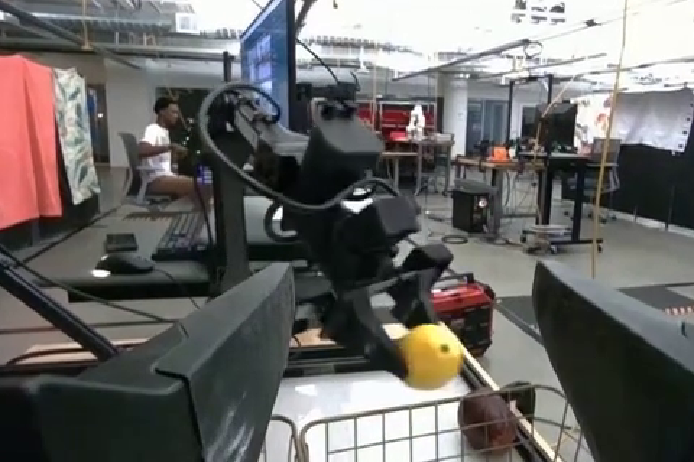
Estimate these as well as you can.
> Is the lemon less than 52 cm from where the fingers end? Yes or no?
Yes.
